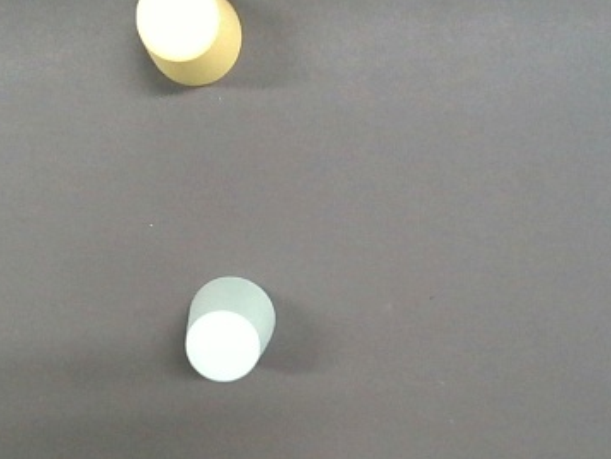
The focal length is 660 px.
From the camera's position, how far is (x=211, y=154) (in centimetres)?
55.7

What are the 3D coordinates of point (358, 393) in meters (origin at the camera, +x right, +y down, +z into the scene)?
(0.047, 0.147, 0.586)

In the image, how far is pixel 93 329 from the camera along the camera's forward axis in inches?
22.58

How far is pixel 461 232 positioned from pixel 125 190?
285 mm

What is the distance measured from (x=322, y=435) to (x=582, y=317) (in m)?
0.25

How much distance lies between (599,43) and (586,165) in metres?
0.10

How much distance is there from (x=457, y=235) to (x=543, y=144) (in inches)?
3.92

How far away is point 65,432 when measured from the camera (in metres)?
0.58

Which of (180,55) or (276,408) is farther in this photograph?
(276,408)

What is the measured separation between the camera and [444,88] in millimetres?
555

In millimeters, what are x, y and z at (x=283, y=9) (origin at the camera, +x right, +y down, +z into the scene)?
(-19, -173, 545)

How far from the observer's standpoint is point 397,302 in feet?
1.89

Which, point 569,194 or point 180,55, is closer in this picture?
point 180,55

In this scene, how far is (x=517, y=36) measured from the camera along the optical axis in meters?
0.55

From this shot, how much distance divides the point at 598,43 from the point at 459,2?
0.12 m

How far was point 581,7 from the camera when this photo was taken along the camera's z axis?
550 millimetres

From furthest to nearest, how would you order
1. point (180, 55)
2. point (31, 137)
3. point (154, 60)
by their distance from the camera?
point (31, 137), point (154, 60), point (180, 55)

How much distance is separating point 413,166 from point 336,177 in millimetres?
64

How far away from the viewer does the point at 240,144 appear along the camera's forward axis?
55.7 centimetres

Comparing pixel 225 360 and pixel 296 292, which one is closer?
pixel 225 360

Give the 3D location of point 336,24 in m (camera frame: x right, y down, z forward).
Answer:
(0.023, -0.161, 0.547)

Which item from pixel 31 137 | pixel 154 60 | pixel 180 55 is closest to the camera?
pixel 180 55

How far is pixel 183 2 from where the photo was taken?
0.46 meters
